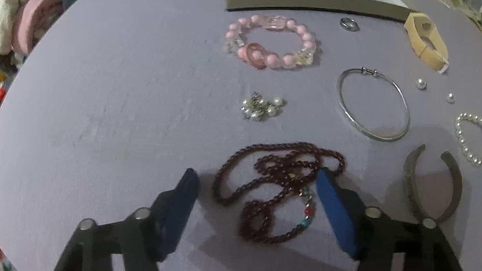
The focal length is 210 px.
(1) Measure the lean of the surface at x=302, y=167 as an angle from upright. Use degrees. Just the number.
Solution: 89
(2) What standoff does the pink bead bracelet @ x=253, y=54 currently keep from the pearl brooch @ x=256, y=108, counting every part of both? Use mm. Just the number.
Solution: 25
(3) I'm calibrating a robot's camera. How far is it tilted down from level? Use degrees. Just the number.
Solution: 63
